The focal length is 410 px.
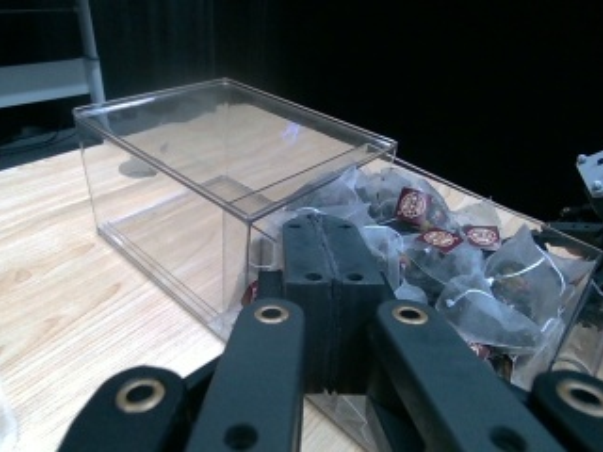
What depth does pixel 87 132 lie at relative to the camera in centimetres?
28.9

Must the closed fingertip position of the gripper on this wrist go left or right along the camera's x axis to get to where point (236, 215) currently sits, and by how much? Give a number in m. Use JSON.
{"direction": "left", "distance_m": 0.036}

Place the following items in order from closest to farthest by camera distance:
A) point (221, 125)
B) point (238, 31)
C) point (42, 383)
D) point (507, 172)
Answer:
1. point (42, 383)
2. point (221, 125)
3. point (507, 172)
4. point (238, 31)

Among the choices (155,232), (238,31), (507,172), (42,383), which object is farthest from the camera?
(238,31)

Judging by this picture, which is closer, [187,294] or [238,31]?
[187,294]

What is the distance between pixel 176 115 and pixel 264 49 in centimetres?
109.0

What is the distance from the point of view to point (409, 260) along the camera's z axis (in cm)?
22.7

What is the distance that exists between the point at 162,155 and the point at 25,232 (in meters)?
0.135

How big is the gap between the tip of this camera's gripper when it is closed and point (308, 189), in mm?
126

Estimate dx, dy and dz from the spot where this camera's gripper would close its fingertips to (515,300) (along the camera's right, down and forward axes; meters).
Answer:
(0.106, 0.030, 0.099)

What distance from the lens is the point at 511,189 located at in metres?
0.843

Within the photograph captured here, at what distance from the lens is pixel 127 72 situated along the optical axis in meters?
1.960

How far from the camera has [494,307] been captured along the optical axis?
0.194 meters

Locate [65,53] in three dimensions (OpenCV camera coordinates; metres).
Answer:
(-1.038, -0.757, 1.721)

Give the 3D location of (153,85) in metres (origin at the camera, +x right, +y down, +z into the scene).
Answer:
(-0.778, -0.737, 2.098)

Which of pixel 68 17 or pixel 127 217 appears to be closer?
pixel 127 217

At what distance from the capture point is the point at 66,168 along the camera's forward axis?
43.3 centimetres

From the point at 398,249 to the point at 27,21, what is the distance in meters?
1.954

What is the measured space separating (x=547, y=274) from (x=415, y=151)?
80.0cm

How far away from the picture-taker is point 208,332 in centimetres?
27.8

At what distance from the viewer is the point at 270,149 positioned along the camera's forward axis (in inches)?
15.17

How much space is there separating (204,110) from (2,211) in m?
0.208

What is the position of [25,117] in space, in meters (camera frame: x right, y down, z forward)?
(-1.308, -0.514, 1.845)

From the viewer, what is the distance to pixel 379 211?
27.6 centimetres

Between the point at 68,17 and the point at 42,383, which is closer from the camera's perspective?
the point at 42,383

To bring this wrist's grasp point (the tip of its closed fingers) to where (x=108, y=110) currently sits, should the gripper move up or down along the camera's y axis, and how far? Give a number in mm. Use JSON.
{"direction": "up", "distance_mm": 97}

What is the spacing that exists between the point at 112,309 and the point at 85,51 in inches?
67.64
